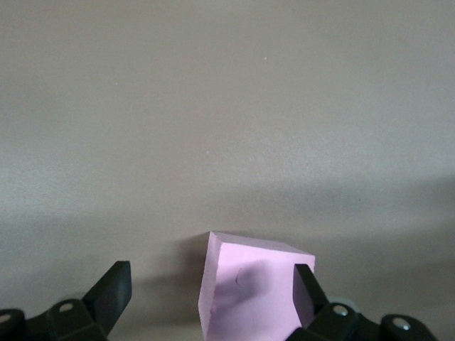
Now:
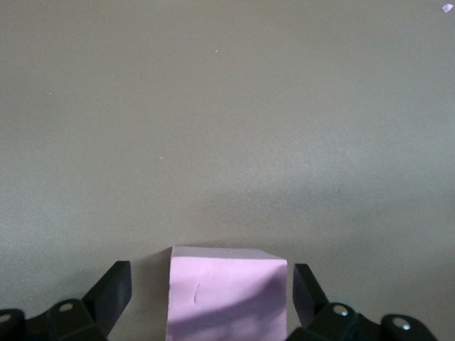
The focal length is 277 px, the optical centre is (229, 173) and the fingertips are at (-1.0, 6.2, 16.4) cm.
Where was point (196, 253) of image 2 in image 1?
[235, 240]
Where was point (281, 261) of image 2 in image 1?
[310, 256]
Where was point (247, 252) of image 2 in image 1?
[276, 244]
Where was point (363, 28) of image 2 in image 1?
[402, 48]
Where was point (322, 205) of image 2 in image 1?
[343, 210]
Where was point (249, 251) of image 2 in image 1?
[277, 244]
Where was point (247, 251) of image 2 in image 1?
[275, 243]
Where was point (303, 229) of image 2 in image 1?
[324, 229]
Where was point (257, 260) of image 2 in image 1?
[290, 253]
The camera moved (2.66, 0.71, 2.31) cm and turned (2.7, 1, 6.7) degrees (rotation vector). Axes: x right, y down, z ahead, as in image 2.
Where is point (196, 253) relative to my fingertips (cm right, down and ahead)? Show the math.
Same point in image 1: (235, 240)
Lens distortion: small
Corrected for the turn = (235, 240) rotated by (-2.7, -1, -6.7) degrees = (239, 253)
Shift in x = 239 - 196 = 43 px
Pixels from centre = 239 - 229 = 10 px
Depth = (focal length * move right - pixels from centre * move ahead) / shift = (277 * 2.66 - 10 * 2.31) / 43 = (736.82 - 23.1) / 43 = 713.72 / 43 = 16.6 cm
Right of the camera = (x - centre x) * depth / focal length = (196 - 229) * 16.6 / 277 = -2.0 cm
Down from the camera = (y - centre y) * depth / focal length = (253 - 173) * 16.6 / 277 = 4.8 cm
Offset = (right, down, depth) - fingertips = (-2.0, 4.8, 16.6) - (-1.0, 6.2, 16.4) = (-1.0, -1.4, 0.2) cm
Between the fingers? maybe
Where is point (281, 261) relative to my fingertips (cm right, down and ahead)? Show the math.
Same point in image 1: (310, 256)
Lens distortion: small
Corrected for the turn = (310, 256) rotated by (-2.7, -1, -6.7) degrees = (316, 260)
Shift in x = 316 - 281 = 35 px
Pixels from centre = 316 - 229 = 87 px
Depth = (focal length * move right - pixels from centre * move ahead) / shift = (277 * 2.66 - 87 * 2.31) / 35 = (736.82 - 200.97) / 35 = 535.85 / 35 = 15.3 cm
Right of the camera = (x - centre x) * depth / focal length = (281 - 229) * 15.3 / 277 = 2.9 cm
Down from the camera = (y - centre y) * depth / focal length = (261 - 173) * 15.3 / 277 = 4.9 cm
Offset = (right, down, depth) - fingertips = (2.9, 4.9, 15.3) - (-1.0, 6.2, 16.4) = (3.9, -1.3, -1.1) cm
Between the fingers? maybe
